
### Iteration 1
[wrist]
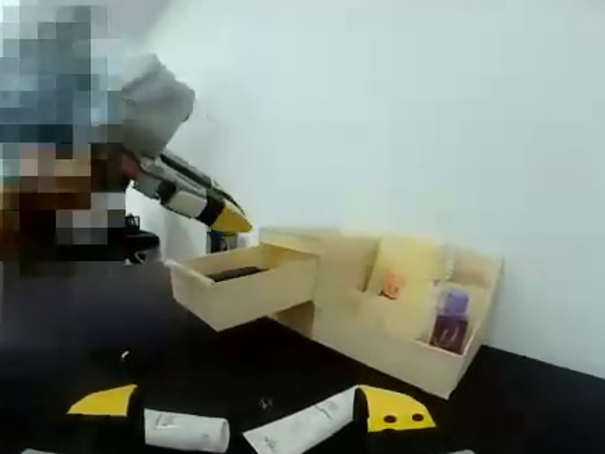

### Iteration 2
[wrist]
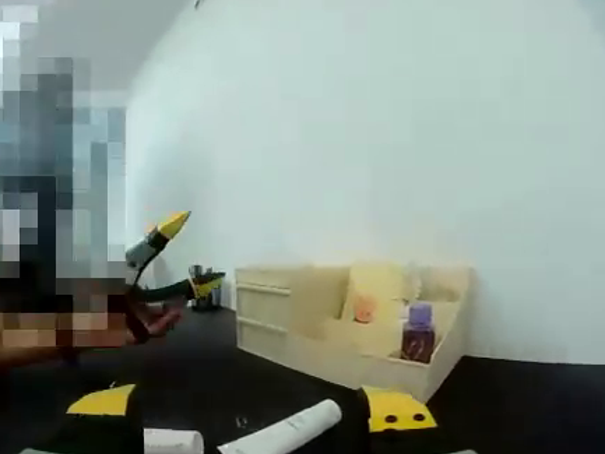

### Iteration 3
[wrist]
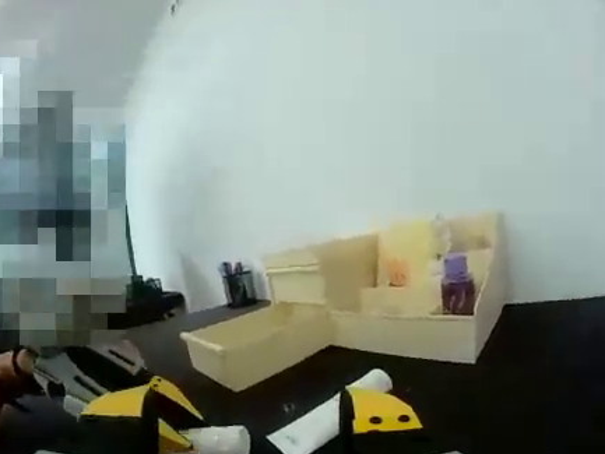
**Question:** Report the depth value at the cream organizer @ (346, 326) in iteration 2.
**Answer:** It's roughly 42.4 cm from the lens.

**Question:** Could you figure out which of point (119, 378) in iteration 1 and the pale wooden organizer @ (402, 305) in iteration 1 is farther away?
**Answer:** The pale wooden organizer @ (402, 305) in iteration 1, I'd say.

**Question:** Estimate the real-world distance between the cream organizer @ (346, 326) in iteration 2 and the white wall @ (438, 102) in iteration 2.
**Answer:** ~42.3 cm

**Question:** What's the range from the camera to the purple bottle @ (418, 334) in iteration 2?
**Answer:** Maybe 30.6 cm.

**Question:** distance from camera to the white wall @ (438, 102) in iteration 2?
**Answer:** That's 47.1 cm.

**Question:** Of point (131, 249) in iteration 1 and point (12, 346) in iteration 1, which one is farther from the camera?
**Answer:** Point (131, 249) in iteration 1 is more distant.

